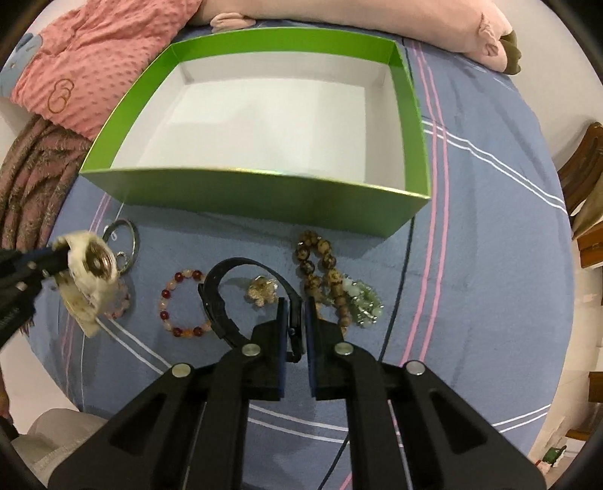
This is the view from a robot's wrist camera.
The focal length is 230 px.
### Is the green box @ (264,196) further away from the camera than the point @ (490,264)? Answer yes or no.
No

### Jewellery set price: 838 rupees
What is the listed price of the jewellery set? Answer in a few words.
838 rupees

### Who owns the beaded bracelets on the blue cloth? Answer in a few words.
Can't tell from the photo.

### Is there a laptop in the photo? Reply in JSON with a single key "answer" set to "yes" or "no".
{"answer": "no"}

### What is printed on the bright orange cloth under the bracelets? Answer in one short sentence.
The cloth under the bracelets is blue, not orange, and it has pink and white lines on it.

